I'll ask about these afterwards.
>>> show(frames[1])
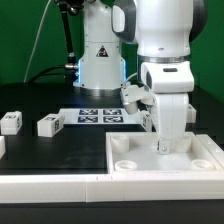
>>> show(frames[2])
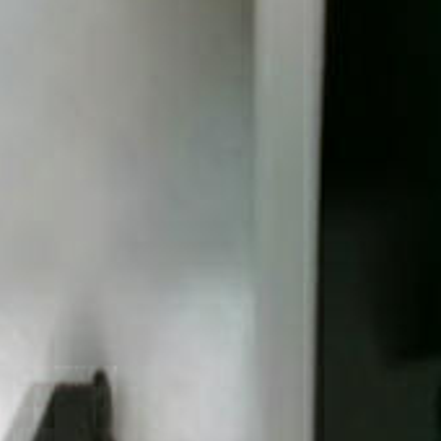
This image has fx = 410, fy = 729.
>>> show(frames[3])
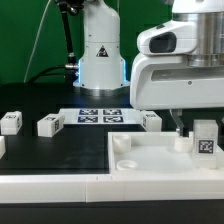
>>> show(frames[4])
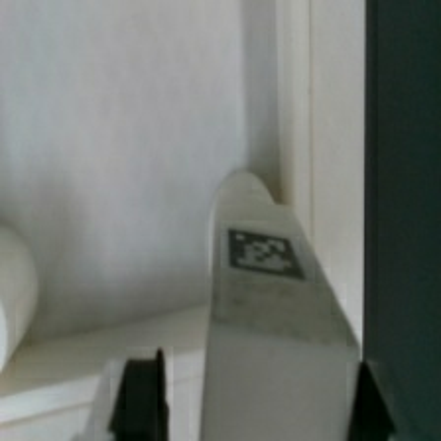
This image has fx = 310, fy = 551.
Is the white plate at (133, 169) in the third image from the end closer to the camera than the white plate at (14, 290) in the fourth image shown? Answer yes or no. yes
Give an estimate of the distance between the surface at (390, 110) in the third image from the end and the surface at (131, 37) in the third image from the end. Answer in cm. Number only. 4.6
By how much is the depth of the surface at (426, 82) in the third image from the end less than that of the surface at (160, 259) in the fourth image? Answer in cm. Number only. 7.9
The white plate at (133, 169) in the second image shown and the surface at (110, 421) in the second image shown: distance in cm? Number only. 3.2
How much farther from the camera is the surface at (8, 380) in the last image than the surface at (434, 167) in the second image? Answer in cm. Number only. 6.0
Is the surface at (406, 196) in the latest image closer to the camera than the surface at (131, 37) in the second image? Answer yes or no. no
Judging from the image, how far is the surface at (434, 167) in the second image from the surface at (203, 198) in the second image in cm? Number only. 4.3
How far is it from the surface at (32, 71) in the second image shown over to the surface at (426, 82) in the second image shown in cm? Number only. 6.9
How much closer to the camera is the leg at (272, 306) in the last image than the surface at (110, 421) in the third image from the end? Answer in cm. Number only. 2.3
